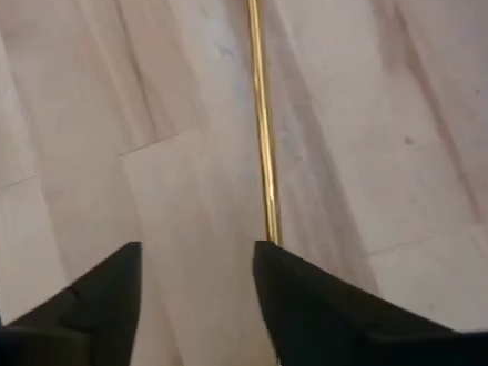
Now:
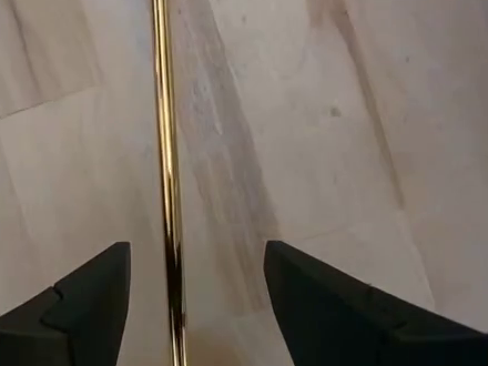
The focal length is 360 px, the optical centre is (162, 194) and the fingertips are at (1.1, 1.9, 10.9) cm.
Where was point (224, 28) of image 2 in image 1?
[308, 75]
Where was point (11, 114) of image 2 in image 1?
[133, 151]
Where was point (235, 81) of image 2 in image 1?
[319, 118]
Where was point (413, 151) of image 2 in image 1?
out of view
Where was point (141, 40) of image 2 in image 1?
[238, 87]
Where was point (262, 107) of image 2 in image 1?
[343, 138]
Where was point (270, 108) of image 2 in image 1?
[350, 139]
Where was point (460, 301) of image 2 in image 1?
out of view
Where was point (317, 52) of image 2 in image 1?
[391, 90]
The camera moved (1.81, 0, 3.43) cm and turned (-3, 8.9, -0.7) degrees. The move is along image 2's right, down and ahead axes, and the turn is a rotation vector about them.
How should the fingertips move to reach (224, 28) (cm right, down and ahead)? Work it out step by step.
In image 1: (308, 75)
Lens distortion: small
With the camera's turn undone = (308, 75) rotated by (3, -8.9, 0.7) degrees = (250, 62)
Disparity in y = 62 − 28 = 34 px
Pixels from centre = 62 − 194 = -132 px
Depth = (focal length × move down − pixels from centre × move ahead) / disparity = (360 × 0 − (-132) × 3.43) / 34 = (0 − (-452.76)) / 34 = 452.76 / 34 = 13.3 cm
Right of the camera = (x − centre x) × depth / focal length = (224 − 162) × 13.3 / 360 = 2.3 cm
Down from the camera = (y − centre y) × depth / focal length = (28 − 194) × 13.3 / 360 = -6.1 cm
Offset = (right, down, depth) − fingertips = (2.3, -6.1, 13.3) − (1.1, 1.9, 10.9) = (1.2, -8.0, 2.4) cm
Would closing now pinch that exact spot? no
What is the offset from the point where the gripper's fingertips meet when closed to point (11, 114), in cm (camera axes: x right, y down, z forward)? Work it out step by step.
In image 1: (133, 151)
Lens distortion: small
With the camera's turn undone = (133, 151) rotated by (3, -8.9, 0.7) degrees = (76, 130)
Disparity in x = 76 − 11 = 65 px
Pixels from centre = 76 − 162 = -86 px
Depth = (focal length × move right − pixels from centre × move ahead) / disparity = (360 × 1.81 − (-86) × 3.43) / 65 = (651.6 − (-294.98)) / 65 = 946.58 / 65 = 14.6 cm
Right of the camera = (x − centre x) × depth / focal length = (11 − 162) × 14.6 / 360 = -6.1 cm
Down from the camera = (y − centre y) × depth / focal length = (114 − 194) × 14.6 / 360 = -3.2 cm
Offset = (right, down, depth) − fingertips = (-6.1, -3.2, 14.6) − (1.1, 1.9, 10.9) = (-7.2, -5.1, 3.7) cm
Would closing now pinch that exact spot? no
